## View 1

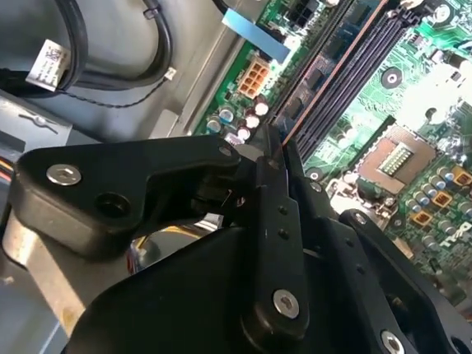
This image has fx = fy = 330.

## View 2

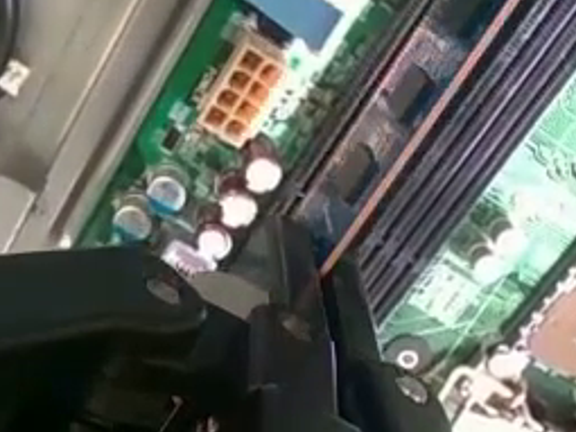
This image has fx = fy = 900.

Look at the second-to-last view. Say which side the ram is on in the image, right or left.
right
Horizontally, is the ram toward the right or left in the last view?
right
